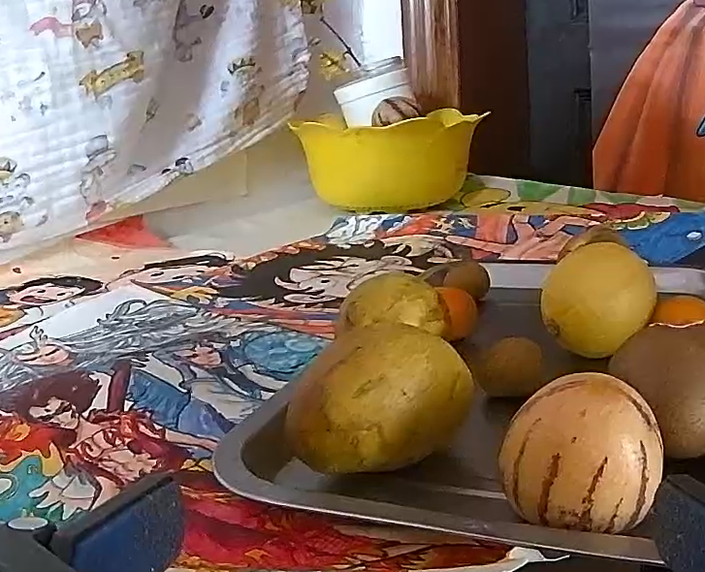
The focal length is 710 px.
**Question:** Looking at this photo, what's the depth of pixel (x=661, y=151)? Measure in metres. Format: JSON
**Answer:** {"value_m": 0.949}

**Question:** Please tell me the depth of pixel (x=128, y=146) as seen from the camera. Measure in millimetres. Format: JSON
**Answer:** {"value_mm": 631}

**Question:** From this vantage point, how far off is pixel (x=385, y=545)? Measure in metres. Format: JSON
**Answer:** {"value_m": 0.221}

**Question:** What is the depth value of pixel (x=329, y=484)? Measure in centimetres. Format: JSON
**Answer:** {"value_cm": 25.7}

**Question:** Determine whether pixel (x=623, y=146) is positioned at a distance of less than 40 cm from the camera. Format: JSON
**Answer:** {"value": false}

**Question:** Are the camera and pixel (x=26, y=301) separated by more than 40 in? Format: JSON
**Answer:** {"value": false}

